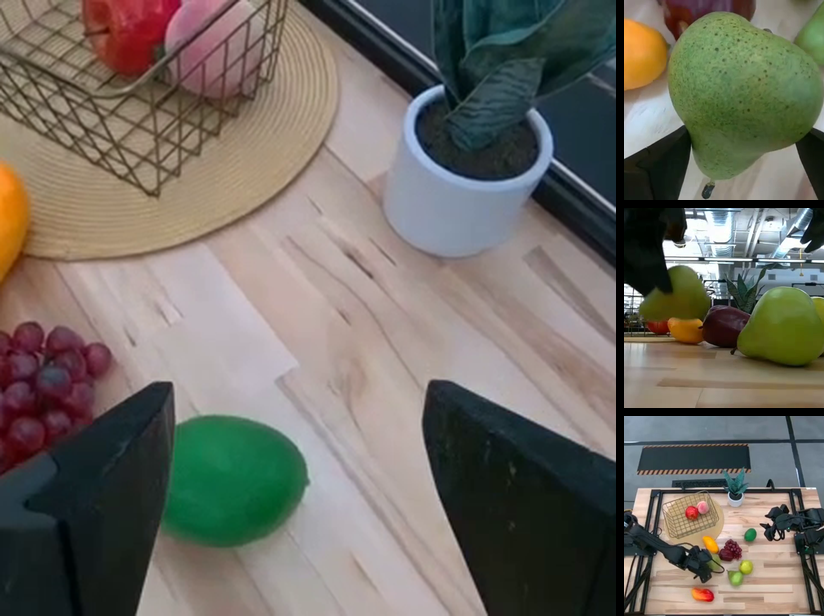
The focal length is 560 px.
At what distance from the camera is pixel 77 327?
1.174 ft

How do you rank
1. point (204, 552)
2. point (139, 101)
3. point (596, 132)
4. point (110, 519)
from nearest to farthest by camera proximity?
point (110, 519) → point (204, 552) → point (139, 101) → point (596, 132)

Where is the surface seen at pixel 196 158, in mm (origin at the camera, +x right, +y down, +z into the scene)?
(-91, -120, 437)

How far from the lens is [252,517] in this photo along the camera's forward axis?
263 millimetres

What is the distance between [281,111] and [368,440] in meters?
0.28

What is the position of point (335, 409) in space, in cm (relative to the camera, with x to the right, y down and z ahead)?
(1.6, 6.3, 34.6)

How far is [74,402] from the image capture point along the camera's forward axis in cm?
29.4

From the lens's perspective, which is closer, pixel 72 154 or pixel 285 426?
pixel 285 426

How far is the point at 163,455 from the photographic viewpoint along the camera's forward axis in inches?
3.88

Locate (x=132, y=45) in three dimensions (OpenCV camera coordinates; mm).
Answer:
(-141, -210, 429)

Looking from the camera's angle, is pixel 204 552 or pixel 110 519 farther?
pixel 204 552

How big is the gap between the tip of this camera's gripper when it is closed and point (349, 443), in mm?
237

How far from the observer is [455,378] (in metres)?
0.36

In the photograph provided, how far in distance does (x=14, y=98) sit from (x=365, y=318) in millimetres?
359

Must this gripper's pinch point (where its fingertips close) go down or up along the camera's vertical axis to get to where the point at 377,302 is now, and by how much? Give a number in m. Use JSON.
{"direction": "up", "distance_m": 0.024}

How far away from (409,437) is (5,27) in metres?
0.52

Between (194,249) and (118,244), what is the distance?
0.180 feet

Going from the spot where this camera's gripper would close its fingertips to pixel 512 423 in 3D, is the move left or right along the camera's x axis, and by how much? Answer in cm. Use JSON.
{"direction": "right", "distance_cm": 3.2}

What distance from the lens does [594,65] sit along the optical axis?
28.2cm

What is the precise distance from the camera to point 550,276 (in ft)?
1.34

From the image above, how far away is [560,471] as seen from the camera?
7.1 cm

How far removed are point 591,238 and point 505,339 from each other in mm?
108

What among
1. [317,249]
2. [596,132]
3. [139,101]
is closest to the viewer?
[317,249]

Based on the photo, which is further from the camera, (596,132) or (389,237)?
(596,132)

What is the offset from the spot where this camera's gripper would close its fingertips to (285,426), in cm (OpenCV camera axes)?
(-1.3, 5.3, 22.9)

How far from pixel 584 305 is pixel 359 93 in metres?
0.25

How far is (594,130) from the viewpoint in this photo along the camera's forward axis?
5.542 feet
